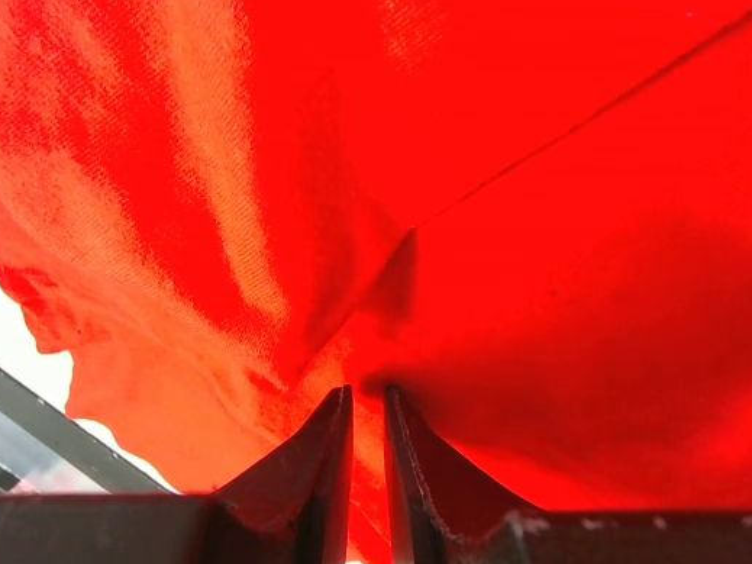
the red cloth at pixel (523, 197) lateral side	right
